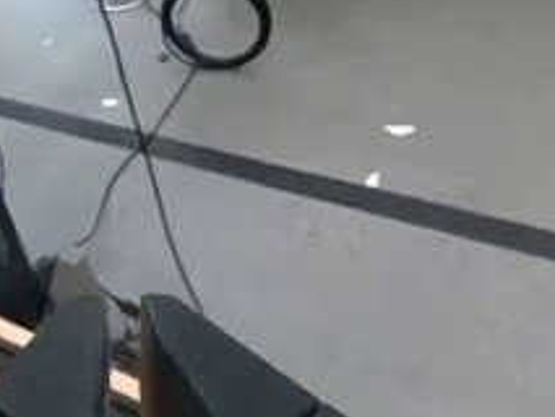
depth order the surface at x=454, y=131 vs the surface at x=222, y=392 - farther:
the surface at x=454, y=131
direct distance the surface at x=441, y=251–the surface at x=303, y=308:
0.3m
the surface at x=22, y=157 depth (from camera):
2.1m
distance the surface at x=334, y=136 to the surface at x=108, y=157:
0.5m
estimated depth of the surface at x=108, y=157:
2.1m
